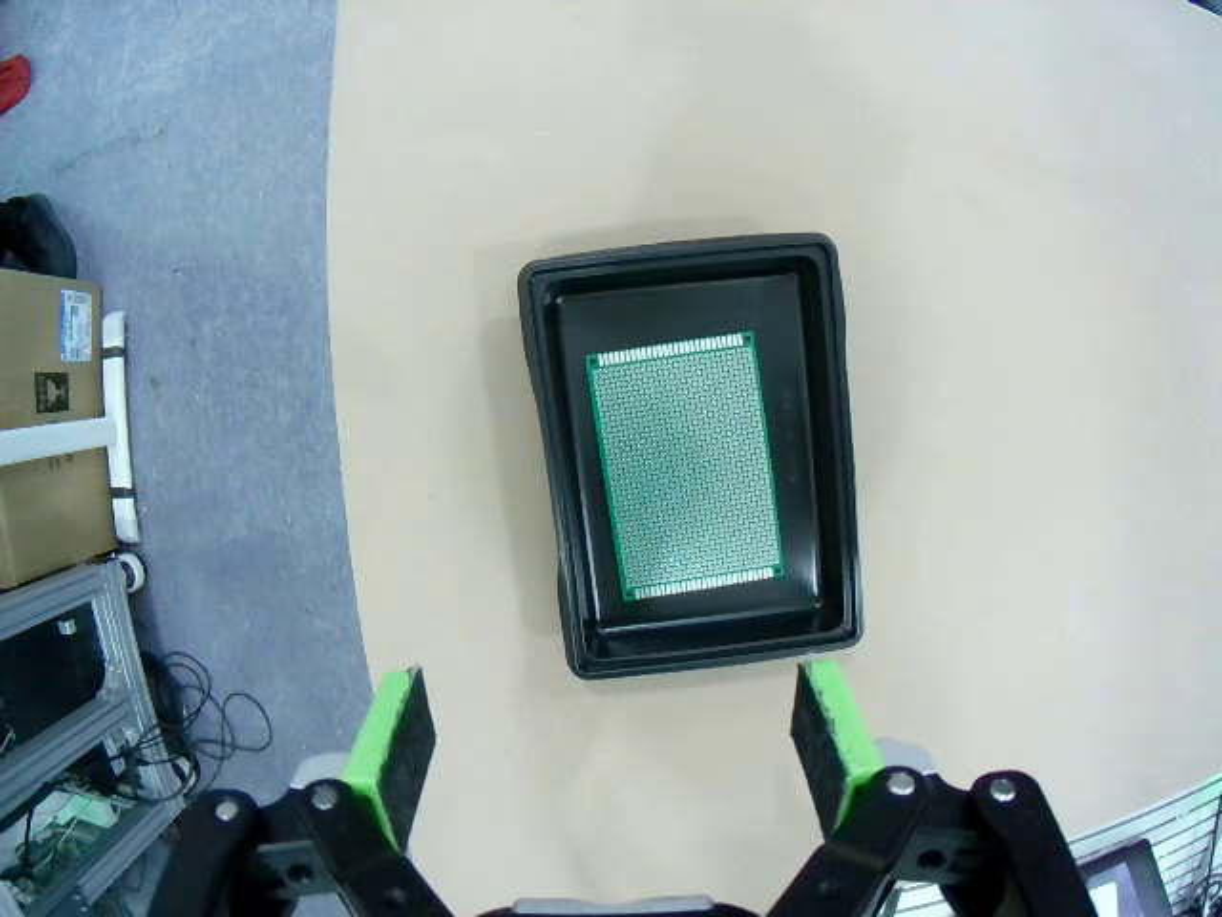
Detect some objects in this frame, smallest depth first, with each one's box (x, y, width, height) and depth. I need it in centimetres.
black plastic tray: [519, 235, 342, 443], 30.7 cm
green perforated circuit board: [586, 332, 197, 268], 32.1 cm
white tube: [0, 416, 118, 50], 96.1 cm
brown cardboard box: [0, 269, 116, 319], 100.8 cm
white tube: [101, 311, 38, 233], 112.9 cm
black cable: [61, 722, 138, 82], 125.9 cm
black cable: [124, 651, 151, 146], 127.4 cm

